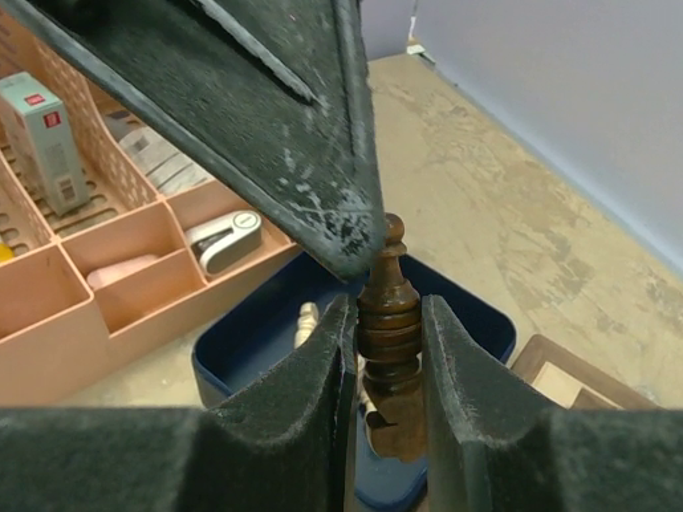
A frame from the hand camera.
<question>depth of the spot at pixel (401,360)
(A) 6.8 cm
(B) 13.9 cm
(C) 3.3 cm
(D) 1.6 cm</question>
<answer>B</answer>
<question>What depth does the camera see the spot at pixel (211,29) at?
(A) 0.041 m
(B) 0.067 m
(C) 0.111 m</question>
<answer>C</answer>
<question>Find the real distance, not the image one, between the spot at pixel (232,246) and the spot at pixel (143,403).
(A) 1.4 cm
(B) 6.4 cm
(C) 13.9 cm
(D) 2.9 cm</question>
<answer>C</answer>
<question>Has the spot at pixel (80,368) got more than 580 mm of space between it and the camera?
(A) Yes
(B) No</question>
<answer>B</answer>
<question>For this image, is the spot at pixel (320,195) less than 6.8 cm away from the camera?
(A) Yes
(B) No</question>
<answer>B</answer>
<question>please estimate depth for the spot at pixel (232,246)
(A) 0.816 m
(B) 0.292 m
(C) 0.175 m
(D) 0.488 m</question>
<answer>D</answer>
